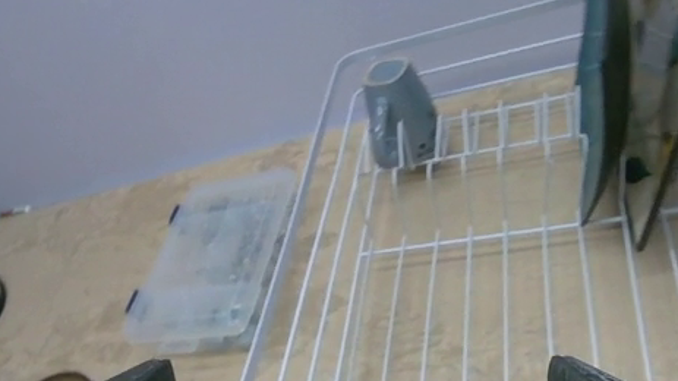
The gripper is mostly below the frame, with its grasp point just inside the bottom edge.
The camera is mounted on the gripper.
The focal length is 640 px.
How far must you still advance to be level with the dish rack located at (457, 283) (cm)? Round it.
Approx. 27 cm
Side of the dish rack with respect to the end effector: left or right?
Right
